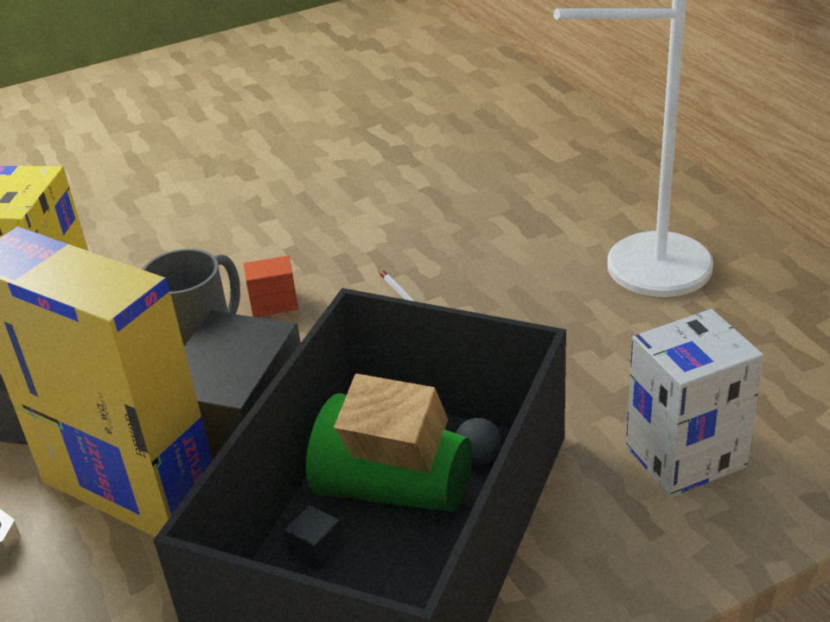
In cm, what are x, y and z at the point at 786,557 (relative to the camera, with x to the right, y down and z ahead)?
(28.3, 18.8, 85.1)

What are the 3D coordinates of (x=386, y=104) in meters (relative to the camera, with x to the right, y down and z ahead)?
(-0.038, -0.279, 1.507)

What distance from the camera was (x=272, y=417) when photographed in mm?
872

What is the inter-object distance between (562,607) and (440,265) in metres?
0.46

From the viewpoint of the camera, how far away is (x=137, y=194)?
136.0 centimetres

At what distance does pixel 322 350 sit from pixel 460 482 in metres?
0.16

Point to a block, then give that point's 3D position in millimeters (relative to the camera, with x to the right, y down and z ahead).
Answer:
(392, 422), at (-17, 83, 825)

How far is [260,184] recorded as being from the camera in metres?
1.36

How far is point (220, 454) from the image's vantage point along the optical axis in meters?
0.81

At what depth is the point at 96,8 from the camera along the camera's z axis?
64.54 inches

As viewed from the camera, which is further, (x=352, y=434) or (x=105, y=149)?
(x=105, y=149)

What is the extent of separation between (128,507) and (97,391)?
0.421 ft

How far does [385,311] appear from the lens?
0.96 meters

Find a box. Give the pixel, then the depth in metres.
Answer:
(692,401), 0.850 metres

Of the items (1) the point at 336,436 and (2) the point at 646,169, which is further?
(2) the point at 646,169

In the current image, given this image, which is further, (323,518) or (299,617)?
(323,518)

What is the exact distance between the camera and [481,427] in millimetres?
928

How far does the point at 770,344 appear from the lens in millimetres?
1052

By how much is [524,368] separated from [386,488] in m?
0.16
